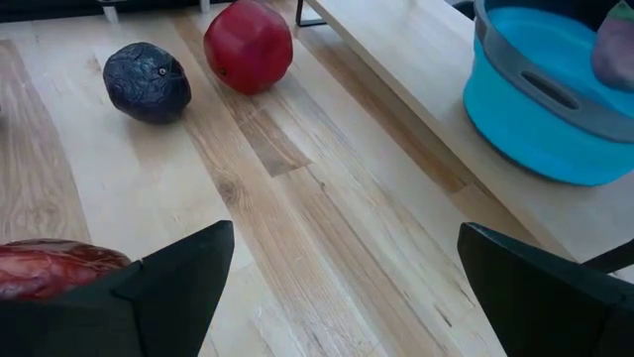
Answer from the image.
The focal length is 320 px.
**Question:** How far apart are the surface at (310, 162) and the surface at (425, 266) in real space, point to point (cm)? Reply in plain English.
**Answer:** A string stretched from the surface at (310, 162) to the surface at (425, 266) would measure 12.5 cm.

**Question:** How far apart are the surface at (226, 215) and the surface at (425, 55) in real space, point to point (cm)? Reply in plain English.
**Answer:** A string stretched from the surface at (226, 215) to the surface at (425, 55) would measure 26.5 cm.

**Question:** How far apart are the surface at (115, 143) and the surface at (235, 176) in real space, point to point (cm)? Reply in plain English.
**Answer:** A string stretched from the surface at (115, 143) to the surface at (235, 176) would measure 10.0 cm.

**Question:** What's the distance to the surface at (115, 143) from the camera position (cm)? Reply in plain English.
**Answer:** In camera coordinates, the surface at (115, 143) has a depth of 25.7 cm.

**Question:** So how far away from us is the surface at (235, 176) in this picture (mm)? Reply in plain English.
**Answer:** From where the picture was taken, the surface at (235, 176) is about 258 mm away.

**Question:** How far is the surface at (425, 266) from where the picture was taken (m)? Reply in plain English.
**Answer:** Along the camera's viewing axis, the surface at (425, 266) is 0.238 m out.

